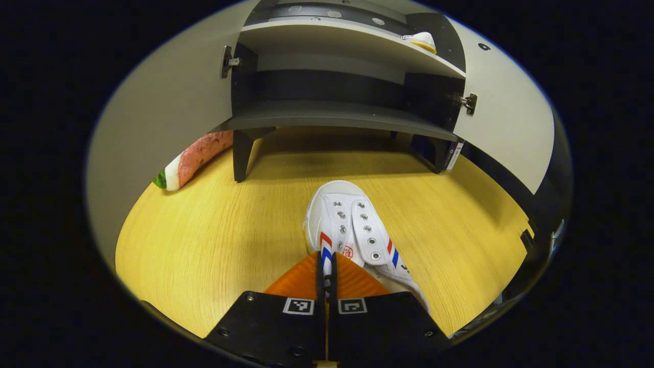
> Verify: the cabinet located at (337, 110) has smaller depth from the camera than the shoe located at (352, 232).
No.
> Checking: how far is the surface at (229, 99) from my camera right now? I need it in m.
~0.174 metres.
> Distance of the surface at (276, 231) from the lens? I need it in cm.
~20.7 centimetres.
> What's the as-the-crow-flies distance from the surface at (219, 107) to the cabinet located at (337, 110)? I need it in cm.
~20.2 centimetres.
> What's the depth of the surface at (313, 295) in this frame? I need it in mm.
~79 millimetres.
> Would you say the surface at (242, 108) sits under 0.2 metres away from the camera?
No.
